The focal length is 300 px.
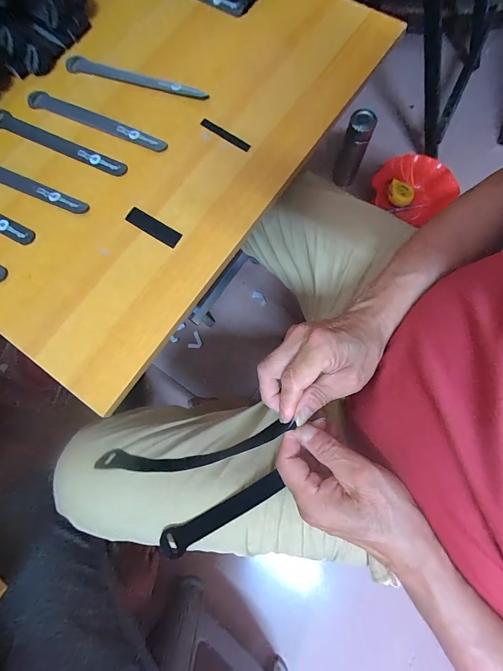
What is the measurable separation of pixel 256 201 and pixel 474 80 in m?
0.998

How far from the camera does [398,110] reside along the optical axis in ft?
3.122

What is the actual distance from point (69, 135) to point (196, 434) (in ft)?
1.285

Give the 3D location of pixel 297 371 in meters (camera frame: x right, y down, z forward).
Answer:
(0.038, 0.029, 0.245)

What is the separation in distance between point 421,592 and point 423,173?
3.225ft

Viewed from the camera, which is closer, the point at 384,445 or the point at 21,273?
the point at 384,445

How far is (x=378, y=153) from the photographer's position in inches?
41.32

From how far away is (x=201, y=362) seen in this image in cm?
80.7

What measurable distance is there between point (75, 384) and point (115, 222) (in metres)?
0.180

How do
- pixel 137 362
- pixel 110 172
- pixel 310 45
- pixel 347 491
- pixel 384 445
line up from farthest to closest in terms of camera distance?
pixel 310 45 > pixel 110 172 > pixel 137 362 > pixel 384 445 > pixel 347 491

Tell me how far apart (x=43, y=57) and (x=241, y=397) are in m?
0.718

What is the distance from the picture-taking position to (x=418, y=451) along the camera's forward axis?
0.764 feet

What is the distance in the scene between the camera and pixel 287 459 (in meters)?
0.248

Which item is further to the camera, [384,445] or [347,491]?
[384,445]

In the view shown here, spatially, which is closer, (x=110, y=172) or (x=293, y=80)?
(x=110, y=172)

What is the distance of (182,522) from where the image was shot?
0.985 ft

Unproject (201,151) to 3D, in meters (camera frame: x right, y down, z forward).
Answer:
(-0.059, -0.219, 0.357)

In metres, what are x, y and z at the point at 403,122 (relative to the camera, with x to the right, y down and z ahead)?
(0.496, -0.695, 0.979)

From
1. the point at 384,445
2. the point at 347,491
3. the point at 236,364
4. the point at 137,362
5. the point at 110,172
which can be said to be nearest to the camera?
the point at 347,491

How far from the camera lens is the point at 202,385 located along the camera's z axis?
80.1 centimetres

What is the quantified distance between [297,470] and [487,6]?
1.338m

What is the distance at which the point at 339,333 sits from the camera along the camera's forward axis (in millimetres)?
254

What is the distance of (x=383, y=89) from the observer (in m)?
0.880
